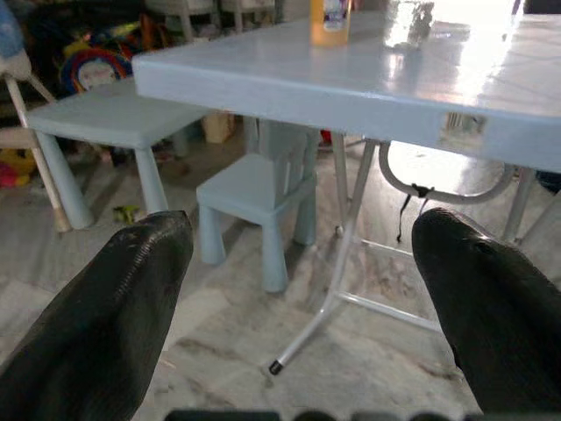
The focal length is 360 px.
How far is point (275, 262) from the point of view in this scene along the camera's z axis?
1.030m

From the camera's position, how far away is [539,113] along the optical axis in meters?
0.262

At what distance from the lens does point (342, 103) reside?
0.320m

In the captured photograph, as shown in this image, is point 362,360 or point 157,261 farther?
point 362,360

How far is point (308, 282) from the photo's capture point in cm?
110.5

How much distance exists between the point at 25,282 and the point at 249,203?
787 mm

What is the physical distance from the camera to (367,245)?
119.5 cm

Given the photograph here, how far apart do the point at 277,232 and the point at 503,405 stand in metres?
0.924

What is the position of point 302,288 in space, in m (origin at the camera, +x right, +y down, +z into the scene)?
(0.054, 0.243, 1.085)

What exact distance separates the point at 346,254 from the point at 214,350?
428 millimetres

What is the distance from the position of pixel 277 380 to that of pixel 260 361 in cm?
6.5

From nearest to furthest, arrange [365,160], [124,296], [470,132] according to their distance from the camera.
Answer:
[124,296]
[470,132]
[365,160]

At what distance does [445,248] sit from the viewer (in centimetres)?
8.3

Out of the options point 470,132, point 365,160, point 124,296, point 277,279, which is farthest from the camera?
point 277,279

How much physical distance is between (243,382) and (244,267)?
1.265 ft

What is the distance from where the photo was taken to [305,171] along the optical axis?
3.551ft

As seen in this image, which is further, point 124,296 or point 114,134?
point 114,134

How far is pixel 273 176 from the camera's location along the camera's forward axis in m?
0.936

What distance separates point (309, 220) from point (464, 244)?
110.9 cm

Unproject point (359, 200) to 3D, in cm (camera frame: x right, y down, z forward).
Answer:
(18.0, -2.2, 85.7)

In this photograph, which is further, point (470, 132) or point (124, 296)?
point (470, 132)

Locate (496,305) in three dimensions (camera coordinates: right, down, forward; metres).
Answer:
(0.040, 0.018, 0.067)

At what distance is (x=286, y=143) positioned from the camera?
0.930 metres
